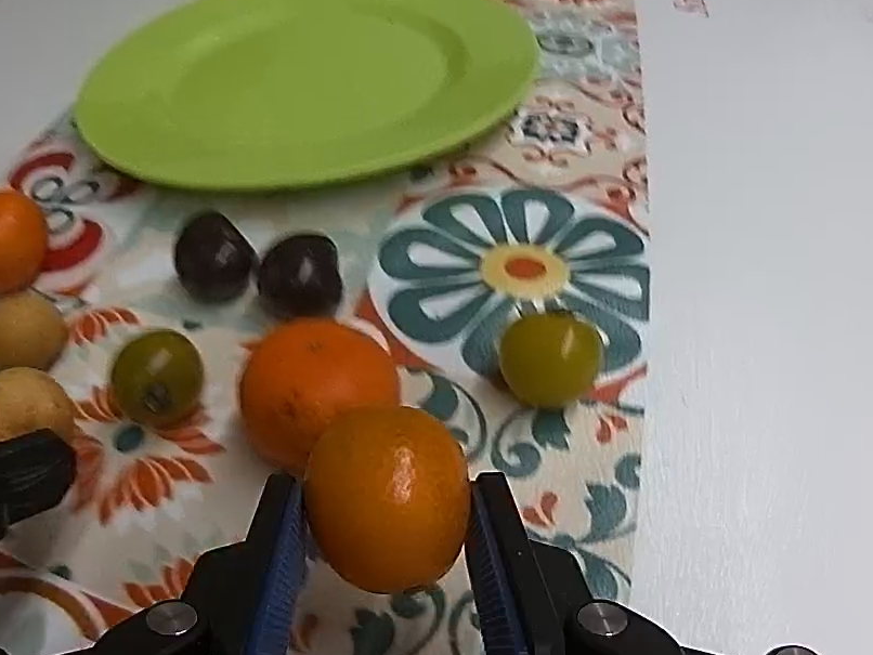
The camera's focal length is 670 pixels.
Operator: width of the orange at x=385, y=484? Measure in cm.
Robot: About 2.9 centimeters
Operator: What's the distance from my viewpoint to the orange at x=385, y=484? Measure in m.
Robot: About 0.109 meters
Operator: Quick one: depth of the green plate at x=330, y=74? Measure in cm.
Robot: About 30.8 centimeters
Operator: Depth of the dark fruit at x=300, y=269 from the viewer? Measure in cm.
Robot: About 19.8 centimeters
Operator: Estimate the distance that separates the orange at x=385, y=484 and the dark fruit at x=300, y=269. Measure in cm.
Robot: About 10.2 centimeters
